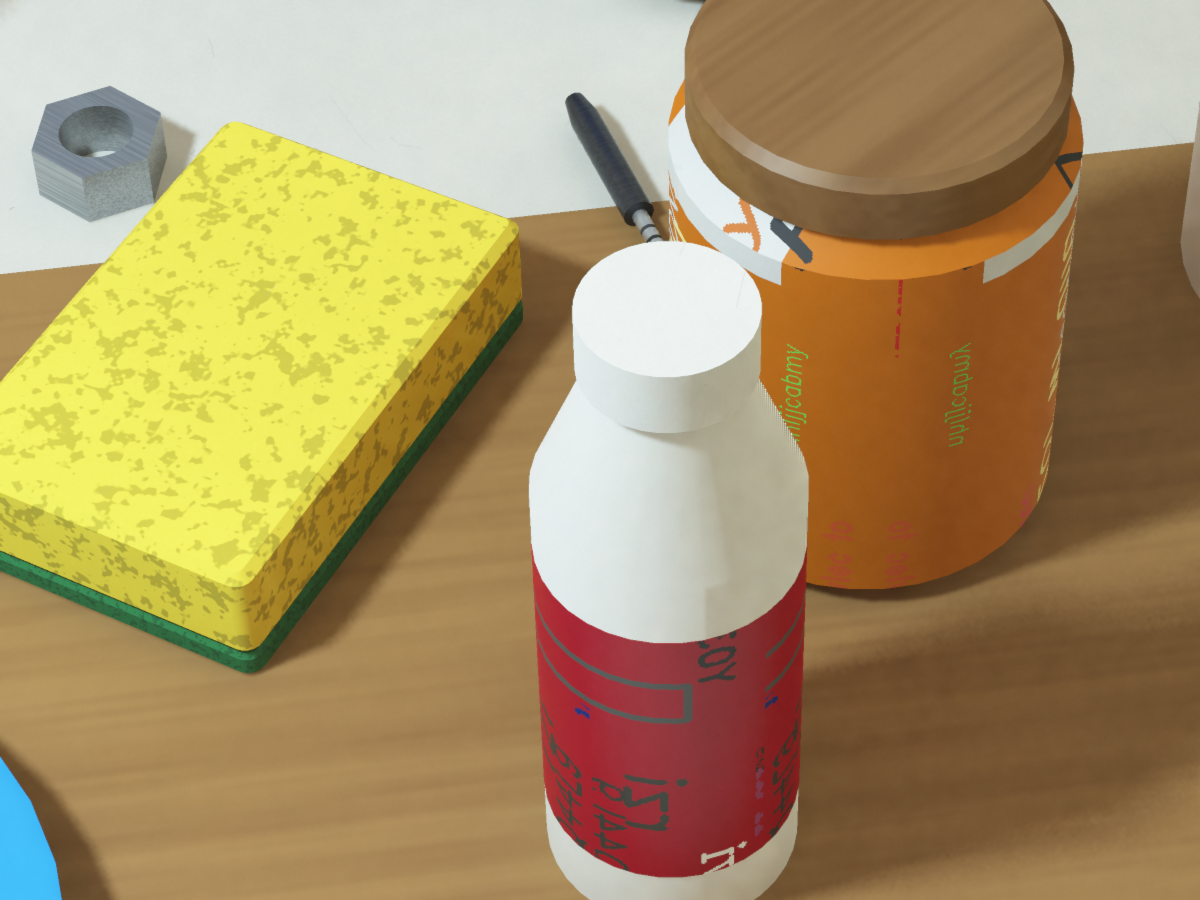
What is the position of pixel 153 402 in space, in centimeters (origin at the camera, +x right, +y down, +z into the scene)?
(-8.8, -0.9, 70.6)

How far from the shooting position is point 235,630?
0.686 meters

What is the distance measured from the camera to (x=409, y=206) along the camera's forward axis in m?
0.741

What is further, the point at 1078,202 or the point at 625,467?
the point at 1078,202

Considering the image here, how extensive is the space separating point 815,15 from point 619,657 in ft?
0.428

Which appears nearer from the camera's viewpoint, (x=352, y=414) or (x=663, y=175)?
(x=352, y=414)

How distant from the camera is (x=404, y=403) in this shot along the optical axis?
0.714 meters

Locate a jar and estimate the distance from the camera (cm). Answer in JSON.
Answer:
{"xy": [893, 254], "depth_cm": 63.6}

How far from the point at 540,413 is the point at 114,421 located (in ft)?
0.299

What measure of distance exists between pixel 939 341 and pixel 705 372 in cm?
10.1

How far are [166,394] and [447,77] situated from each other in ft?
0.456

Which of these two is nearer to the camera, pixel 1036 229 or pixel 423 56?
pixel 1036 229

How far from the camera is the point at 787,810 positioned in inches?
25.62

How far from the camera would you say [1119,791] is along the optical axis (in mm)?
674

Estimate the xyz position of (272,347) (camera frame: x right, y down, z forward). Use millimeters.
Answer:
(-65, -20, 715)

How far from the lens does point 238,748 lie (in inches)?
26.96

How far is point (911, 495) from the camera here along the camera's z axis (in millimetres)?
680

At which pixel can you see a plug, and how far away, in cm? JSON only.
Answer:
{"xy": [611, 166], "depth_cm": 78.0}

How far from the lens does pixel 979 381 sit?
663 mm
